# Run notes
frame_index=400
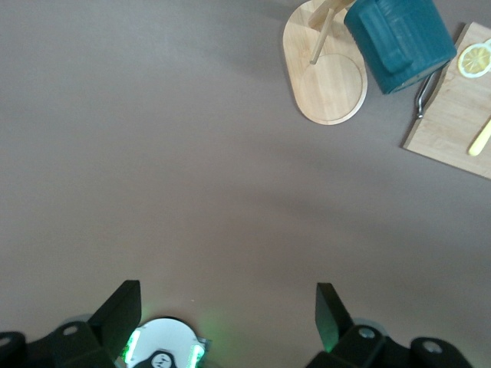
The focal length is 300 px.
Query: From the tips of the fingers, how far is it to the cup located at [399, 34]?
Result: about 284 millimetres
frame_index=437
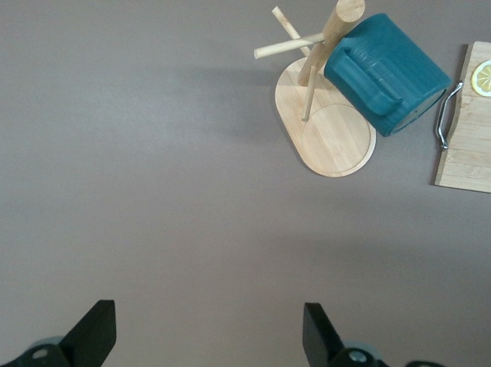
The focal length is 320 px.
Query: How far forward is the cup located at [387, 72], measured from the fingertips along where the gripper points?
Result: about 142 millimetres
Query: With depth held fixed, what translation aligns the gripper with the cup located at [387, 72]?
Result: right 154 millimetres, then up 168 millimetres
